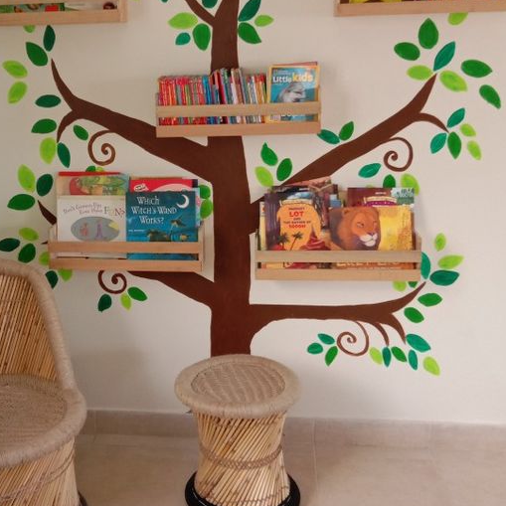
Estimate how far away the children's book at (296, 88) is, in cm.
245.9
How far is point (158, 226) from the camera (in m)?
2.639
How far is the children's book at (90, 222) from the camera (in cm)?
268.8
